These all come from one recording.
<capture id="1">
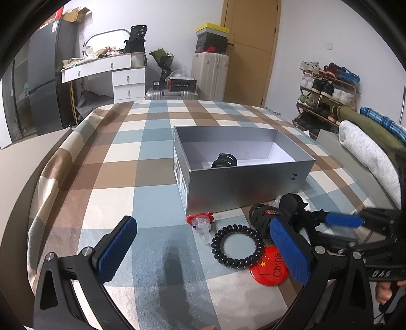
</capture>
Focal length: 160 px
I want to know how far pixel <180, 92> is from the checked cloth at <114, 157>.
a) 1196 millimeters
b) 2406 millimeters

a) 1196 millimeters

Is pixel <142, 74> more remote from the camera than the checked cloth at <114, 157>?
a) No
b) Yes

b) Yes

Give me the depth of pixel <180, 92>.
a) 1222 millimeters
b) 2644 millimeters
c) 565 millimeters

a) 1222 millimeters

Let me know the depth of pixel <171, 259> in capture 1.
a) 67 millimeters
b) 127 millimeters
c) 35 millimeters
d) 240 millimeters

b) 127 millimeters

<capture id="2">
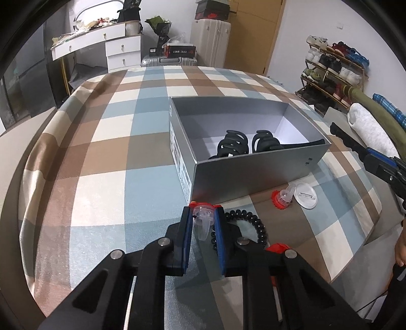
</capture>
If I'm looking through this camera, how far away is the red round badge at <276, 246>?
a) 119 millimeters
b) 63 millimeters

a) 119 millimeters

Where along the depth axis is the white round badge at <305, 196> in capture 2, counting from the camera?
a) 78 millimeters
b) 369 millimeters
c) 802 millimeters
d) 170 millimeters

d) 170 millimeters

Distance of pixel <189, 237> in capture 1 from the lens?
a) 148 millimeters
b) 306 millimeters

a) 148 millimeters

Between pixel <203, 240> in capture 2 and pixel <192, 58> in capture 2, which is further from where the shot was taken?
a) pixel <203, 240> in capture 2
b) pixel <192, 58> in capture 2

b) pixel <192, 58> in capture 2

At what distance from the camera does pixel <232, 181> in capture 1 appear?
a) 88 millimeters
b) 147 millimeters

b) 147 millimeters

